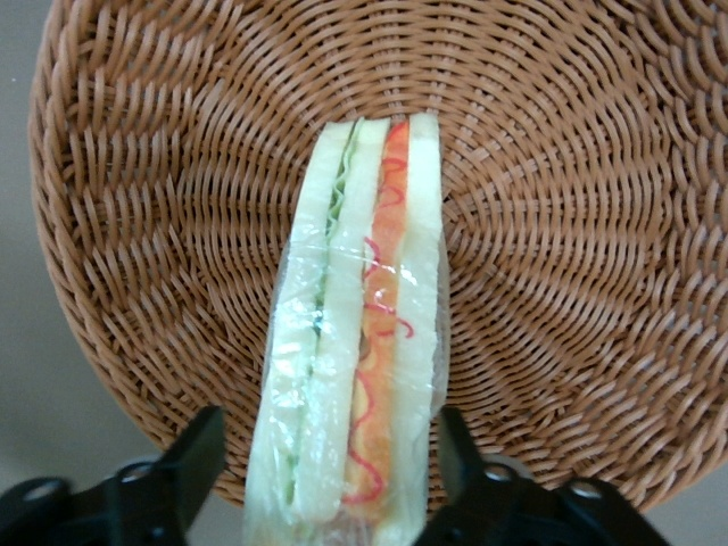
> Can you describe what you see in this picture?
A long sandwich in clear plastic wrap is between two black gripper fingers, above a round brown wicker basket.
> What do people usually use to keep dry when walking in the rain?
An umbrella or a raincoat
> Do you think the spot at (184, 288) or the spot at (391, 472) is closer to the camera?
That's the spot at (391, 472).
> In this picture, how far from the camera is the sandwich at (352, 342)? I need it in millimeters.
Approximately 128mm.
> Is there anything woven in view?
Yes, there is a woven wicker basket.
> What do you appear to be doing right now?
Moving a wrapped sandwich at a basket
